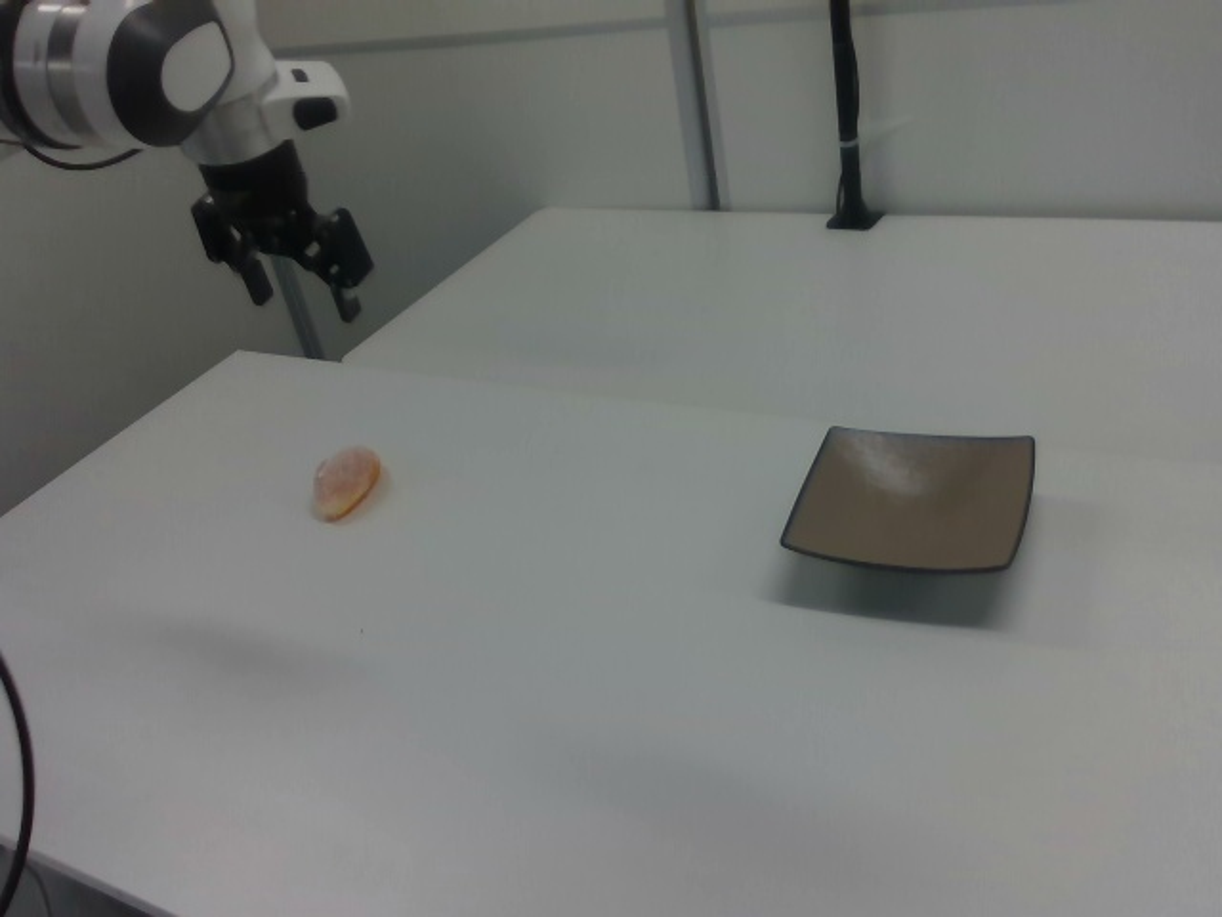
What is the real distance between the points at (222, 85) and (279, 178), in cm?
12.0
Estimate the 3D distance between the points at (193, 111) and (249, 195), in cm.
13.3
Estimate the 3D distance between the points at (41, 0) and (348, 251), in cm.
27.7
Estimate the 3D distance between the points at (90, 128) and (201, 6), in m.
0.110
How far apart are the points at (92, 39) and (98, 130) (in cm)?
5.8
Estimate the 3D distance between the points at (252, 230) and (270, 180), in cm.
6.9
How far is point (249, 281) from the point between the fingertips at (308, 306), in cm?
5.4
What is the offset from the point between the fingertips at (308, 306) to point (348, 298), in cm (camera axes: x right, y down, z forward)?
4.4, -0.1, -3.9
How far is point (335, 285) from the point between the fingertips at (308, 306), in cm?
6.7
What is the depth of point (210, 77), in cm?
77.8
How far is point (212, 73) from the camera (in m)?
0.779
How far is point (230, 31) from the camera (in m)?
0.814
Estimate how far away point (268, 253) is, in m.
0.976
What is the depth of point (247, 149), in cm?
86.9
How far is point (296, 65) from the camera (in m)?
0.906
